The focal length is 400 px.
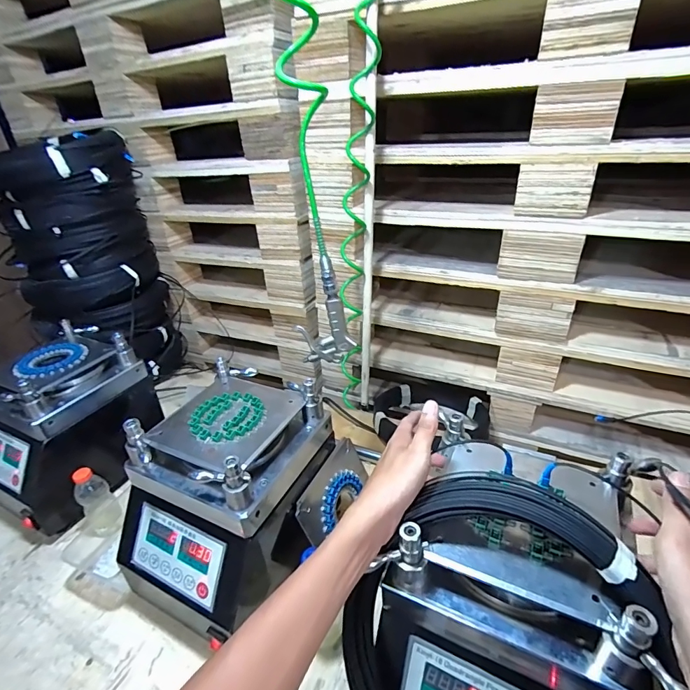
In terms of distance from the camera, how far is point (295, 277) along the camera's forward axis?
3.410 ft

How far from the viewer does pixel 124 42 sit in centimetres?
102.4

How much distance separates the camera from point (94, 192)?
0.944 meters

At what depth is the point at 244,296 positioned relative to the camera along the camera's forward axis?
1.166 metres

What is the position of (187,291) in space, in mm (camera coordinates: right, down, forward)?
(-498, -169, 1258)

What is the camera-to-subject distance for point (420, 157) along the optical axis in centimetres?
74.6

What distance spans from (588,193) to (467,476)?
1.801ft

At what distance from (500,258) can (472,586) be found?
609mm

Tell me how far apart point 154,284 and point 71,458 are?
526 mm

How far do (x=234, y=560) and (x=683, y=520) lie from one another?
0.458 metres

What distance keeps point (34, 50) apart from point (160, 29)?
488mm

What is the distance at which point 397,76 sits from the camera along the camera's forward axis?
734mm

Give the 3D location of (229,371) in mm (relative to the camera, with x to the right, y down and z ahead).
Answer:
(-198, 45, 681)

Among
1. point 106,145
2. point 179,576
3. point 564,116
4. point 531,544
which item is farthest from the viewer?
point 106,145

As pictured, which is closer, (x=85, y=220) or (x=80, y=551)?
(x=80, y=551)

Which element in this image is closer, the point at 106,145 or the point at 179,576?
the point at 179,576

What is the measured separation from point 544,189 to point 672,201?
377mm

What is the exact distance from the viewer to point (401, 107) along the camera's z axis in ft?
3.922

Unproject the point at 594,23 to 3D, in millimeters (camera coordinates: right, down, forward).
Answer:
(359, -462, 573)

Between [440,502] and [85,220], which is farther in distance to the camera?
[85,220]

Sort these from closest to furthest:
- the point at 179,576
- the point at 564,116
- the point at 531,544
the point at 531,544
the point at 179,576
the point at 564,116

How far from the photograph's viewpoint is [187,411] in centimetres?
59.2

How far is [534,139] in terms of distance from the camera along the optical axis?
0.674 metres
